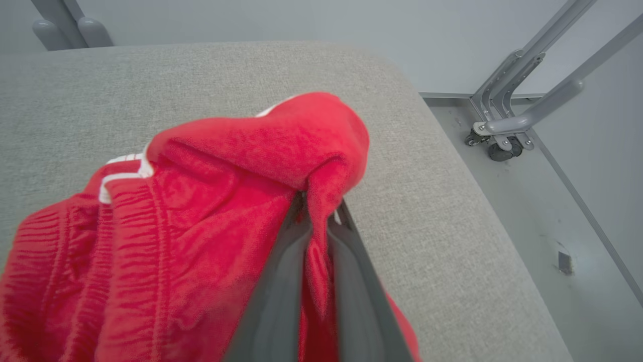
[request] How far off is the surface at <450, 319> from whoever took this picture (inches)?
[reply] 6 inches
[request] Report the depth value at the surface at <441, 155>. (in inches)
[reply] 8 inches
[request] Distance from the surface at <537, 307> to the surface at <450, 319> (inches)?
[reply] 3 inches
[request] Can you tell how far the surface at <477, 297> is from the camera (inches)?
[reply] 6 inches
